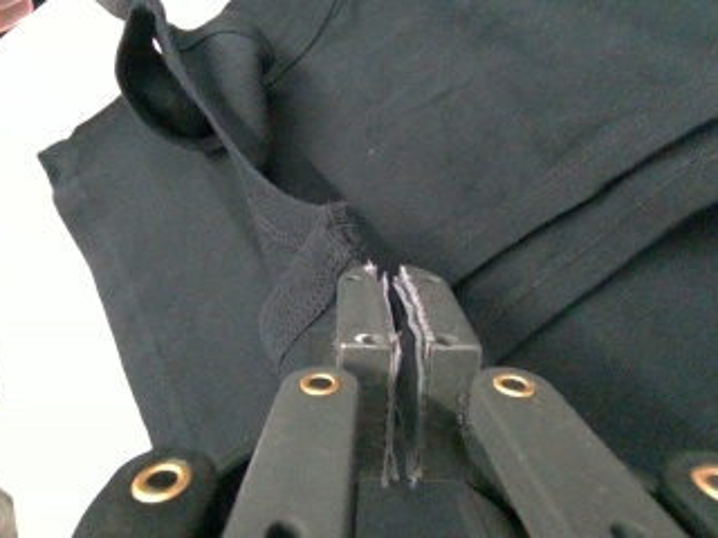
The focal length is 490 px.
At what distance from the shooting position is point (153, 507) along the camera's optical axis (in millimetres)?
49

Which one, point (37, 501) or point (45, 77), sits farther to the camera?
point (45, 77)

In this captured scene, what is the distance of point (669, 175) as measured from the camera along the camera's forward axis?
156 millimetres

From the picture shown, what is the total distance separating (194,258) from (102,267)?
0.058 m

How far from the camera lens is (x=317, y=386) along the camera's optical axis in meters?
0.070

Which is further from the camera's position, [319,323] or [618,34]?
[618,34]

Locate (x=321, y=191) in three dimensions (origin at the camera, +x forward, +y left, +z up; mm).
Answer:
(207, 16, 33)

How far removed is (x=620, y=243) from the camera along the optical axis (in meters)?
0.153

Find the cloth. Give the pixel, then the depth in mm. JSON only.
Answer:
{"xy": [591, 110], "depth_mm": 178}

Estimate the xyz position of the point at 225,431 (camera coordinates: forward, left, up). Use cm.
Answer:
(17.0, 4.7, -5.7)

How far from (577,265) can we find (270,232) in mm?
107

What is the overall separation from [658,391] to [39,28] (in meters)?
0.519

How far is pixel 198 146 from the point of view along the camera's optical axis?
236 mm

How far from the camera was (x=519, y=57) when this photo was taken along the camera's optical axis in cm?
20.2

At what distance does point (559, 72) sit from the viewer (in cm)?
19.1

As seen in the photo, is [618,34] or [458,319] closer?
[458,319]

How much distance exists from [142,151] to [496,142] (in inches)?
7.61

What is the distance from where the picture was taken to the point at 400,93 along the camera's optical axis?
217 millimetres
